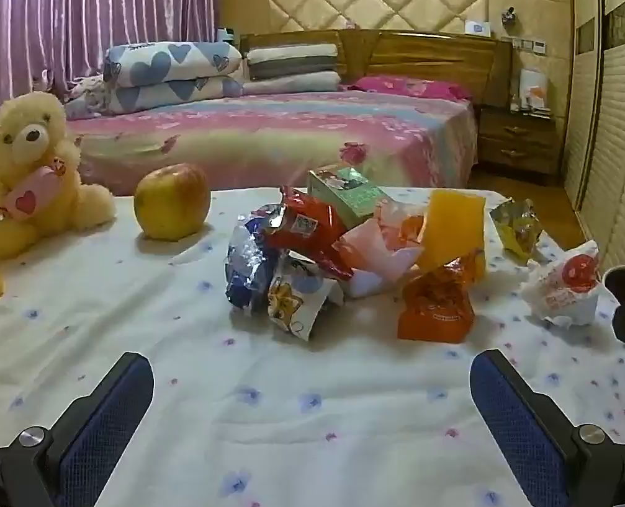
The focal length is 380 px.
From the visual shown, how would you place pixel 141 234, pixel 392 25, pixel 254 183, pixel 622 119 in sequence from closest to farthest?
pixel 141 234
pixel 254 183
pixel 622 119
pixel 392 25

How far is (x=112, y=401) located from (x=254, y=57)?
2.27m

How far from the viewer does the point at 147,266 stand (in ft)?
1.20

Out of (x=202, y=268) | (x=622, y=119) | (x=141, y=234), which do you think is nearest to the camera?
(x=202, y=268)

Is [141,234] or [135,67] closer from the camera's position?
[141,234]

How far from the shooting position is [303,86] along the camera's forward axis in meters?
2.10

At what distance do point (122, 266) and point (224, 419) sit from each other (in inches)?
9.01

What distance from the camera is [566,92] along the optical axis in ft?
7.87

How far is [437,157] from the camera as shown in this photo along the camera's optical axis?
1086 mm

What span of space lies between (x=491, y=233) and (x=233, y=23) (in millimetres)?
3641

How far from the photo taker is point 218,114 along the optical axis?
1284 mm

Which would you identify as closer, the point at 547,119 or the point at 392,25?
the point at 547,119

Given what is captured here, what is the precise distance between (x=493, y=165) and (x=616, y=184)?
132.2 centimetres

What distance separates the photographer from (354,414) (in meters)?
0.21

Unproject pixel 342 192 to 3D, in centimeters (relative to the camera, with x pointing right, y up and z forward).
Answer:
(2.7, 5.6, 35.8)

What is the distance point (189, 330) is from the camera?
28.0 cm

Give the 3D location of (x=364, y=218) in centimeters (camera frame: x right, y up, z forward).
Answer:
(4.5, 3.0, 33.7)

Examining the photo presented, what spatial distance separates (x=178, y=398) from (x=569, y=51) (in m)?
3.33

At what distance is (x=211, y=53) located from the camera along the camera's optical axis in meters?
1.72

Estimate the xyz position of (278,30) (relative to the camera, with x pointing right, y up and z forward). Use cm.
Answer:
(-29.9, 199.2, 308.4)

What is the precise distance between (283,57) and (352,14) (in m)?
1.24

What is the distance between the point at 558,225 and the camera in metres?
1.73
